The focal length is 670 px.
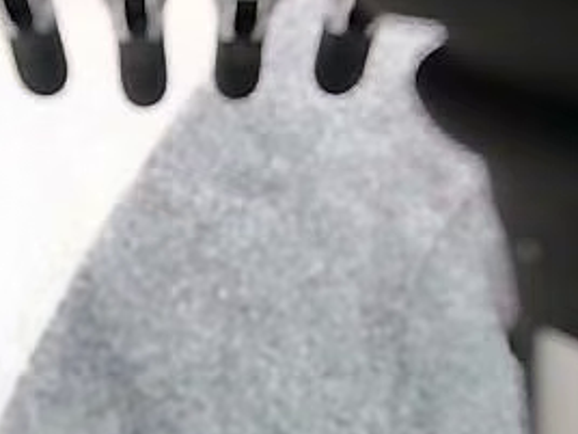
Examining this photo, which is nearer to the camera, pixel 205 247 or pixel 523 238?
pixel 523 238

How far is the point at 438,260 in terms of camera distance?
26.62 inches

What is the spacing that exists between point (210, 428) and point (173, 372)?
6.0cm

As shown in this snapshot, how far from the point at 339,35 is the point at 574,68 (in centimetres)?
10.4

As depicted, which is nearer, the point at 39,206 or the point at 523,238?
the point at 523,238

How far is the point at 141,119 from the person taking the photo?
28.76 inches

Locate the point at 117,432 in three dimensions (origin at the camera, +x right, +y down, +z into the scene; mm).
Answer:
(-146, 185, 547)

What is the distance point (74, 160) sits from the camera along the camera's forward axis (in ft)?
2.27

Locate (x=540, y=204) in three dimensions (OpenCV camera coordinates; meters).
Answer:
(0.018, -0.001, 0.051)

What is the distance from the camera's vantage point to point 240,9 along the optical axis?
138 mm

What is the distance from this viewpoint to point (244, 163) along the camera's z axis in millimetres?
713

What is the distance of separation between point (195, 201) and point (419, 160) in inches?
9.56

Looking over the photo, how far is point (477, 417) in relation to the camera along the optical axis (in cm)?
59.6

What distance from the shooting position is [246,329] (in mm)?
614

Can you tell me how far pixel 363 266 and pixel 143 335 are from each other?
223mm

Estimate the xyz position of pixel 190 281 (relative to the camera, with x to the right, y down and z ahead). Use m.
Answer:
(-0.095, 0.063, 0.633)

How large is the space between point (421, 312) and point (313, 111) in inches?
10.08

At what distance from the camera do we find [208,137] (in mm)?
728

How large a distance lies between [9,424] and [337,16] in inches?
20.65

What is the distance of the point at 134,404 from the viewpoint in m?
0.56
